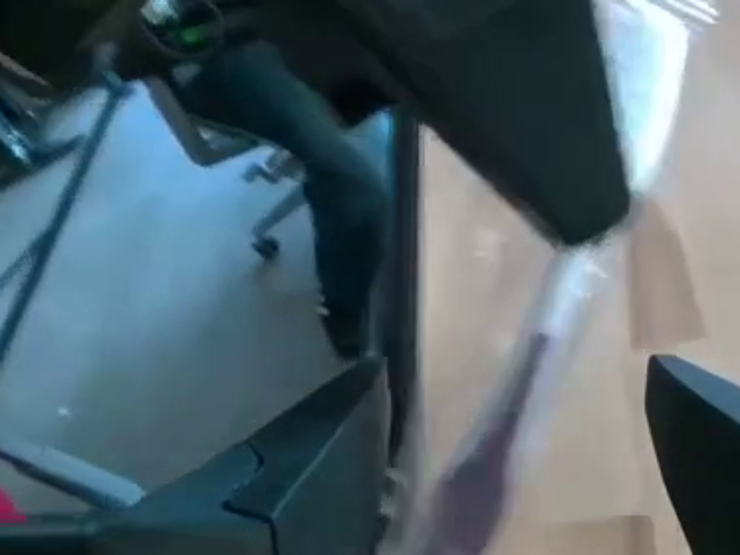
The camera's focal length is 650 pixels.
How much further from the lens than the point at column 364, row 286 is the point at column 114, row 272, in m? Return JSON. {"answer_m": 0.554}
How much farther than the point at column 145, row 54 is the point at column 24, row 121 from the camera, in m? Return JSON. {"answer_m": 1.841}
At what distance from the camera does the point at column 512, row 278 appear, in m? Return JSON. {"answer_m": 0.315}
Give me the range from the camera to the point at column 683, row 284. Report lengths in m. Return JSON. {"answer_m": 0.273}
